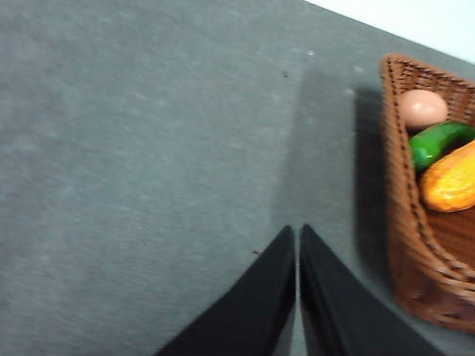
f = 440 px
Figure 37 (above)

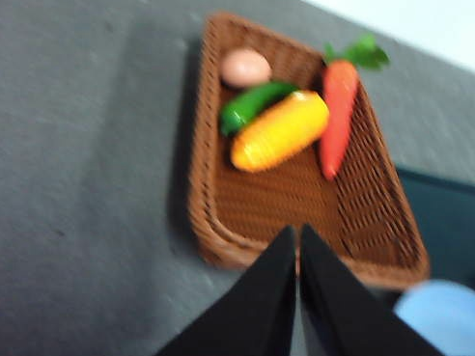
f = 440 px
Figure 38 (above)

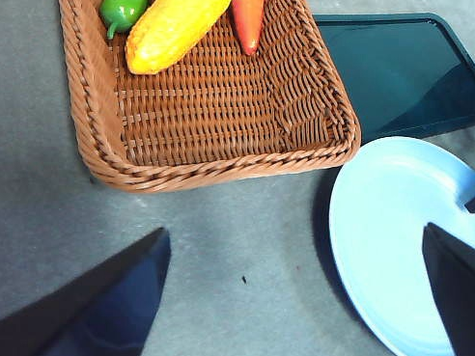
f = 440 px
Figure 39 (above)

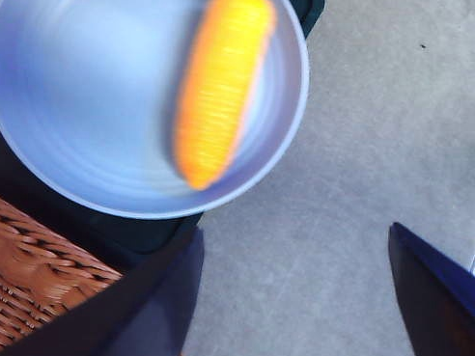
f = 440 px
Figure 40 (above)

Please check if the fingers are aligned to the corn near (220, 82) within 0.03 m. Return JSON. {"result": false}
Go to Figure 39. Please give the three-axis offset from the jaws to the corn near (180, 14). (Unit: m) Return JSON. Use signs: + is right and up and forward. {"right_m": -0.093, "up_m": 0.036, "forward_m": 0.250}
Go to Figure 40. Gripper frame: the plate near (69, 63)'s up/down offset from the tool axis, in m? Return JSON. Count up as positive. {"up_m": 0.008}
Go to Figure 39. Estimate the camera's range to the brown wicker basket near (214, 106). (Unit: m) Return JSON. {"result_m": 0.370}
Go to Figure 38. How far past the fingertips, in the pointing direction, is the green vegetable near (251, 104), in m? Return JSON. {"result_m": 0.303}
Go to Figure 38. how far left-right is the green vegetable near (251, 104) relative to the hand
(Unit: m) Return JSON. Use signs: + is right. {"right_m": -0.046}
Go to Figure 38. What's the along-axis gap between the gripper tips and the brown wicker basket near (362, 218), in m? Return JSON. {"result_m": 0.251}
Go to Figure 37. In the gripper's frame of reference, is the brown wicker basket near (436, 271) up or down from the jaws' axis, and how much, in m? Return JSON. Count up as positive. {"up_m": -0.074}
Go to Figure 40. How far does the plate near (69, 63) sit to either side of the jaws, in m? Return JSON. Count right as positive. {"right_m": -0.159}
